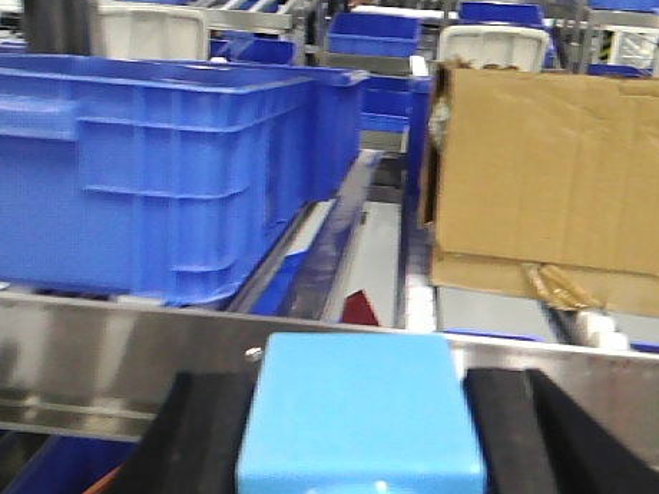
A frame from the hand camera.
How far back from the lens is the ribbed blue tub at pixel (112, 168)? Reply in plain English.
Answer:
Close to 51.4 centimetres.
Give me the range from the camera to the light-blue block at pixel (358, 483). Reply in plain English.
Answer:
Close to 8.4 centimetres.
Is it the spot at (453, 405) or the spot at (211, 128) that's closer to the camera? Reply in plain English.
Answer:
That would be the spot at (453, 405).
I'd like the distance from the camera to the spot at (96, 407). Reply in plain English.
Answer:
49.4 centimetres, roughly.
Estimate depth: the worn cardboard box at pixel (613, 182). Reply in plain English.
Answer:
About 56.7 centimetres from the camera.
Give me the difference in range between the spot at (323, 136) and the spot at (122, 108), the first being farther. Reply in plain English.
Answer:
39.6 centimetres farther.
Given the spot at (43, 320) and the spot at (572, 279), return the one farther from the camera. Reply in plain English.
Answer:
Probably the spot at (572, 279).
